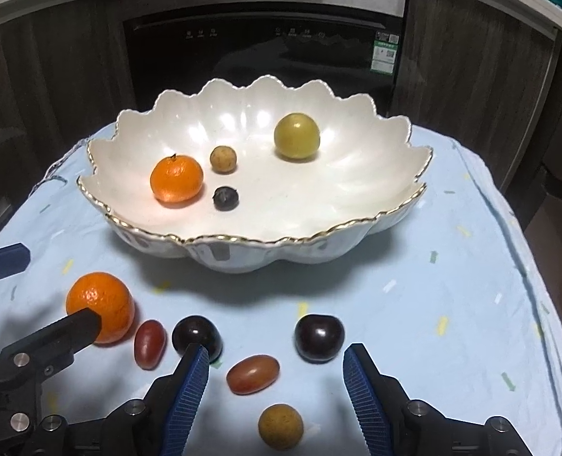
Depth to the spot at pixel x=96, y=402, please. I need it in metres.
Estimated at 0.126 m.
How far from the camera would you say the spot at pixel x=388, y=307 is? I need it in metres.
I'd estimate 0.183 m.
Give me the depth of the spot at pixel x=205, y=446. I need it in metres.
0.116 m.
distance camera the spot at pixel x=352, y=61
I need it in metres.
Roughly 0.497 m.
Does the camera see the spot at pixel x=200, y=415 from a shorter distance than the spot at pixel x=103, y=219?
yes
